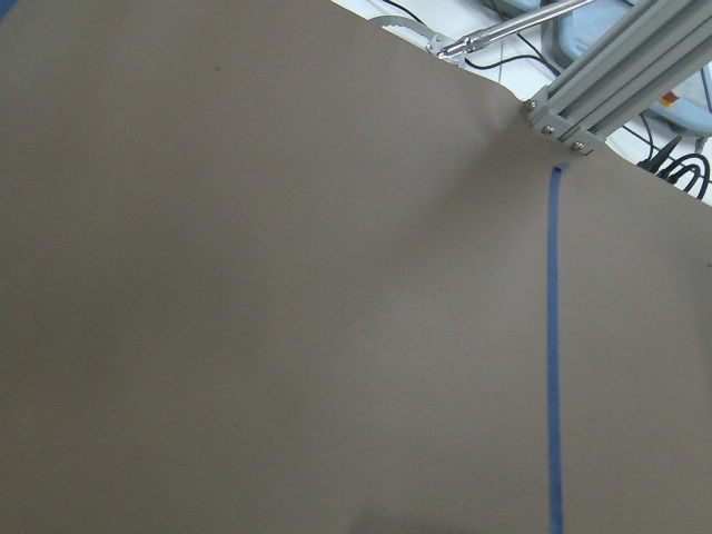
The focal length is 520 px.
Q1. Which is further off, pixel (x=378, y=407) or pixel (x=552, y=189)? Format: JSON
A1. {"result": "pixel (x=552, y=189)"}

